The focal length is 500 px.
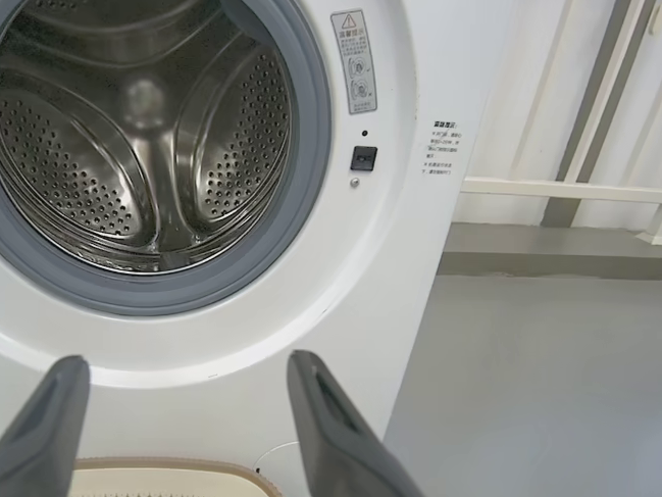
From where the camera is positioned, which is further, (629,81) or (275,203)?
(629,81)

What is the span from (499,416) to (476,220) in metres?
0.898

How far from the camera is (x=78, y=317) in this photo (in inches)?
17.48

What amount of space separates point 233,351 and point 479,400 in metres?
0.584

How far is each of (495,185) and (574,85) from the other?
0.322 metres

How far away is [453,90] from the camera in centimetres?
46.0

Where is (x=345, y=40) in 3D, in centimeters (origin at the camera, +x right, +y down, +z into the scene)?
(1.0, -16.8, 43.1)

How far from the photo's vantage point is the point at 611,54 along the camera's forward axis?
1505 mm

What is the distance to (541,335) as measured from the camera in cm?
122.4

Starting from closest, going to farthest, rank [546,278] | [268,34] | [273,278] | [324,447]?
[324,447], [268,34], [273,278], [546,278]

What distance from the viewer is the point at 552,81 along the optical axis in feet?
4.832

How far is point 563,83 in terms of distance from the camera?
1.514m

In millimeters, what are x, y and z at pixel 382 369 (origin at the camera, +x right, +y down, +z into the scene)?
(53, 132, 567)

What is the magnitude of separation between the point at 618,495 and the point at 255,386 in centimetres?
59.1

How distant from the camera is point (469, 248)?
4.924ft

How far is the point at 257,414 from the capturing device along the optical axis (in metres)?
0.543

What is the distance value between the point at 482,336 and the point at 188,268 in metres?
0.839

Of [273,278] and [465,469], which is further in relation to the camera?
[465,469]

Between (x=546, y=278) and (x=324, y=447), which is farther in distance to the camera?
(x=546, y=278)

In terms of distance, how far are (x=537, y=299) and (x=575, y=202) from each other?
1.611ft

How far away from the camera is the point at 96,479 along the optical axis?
479 millimetres

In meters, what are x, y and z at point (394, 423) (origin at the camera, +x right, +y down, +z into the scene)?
(0.100, 0.284, 0.850)

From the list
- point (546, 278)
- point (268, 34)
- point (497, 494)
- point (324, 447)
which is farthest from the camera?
point (546, 278)
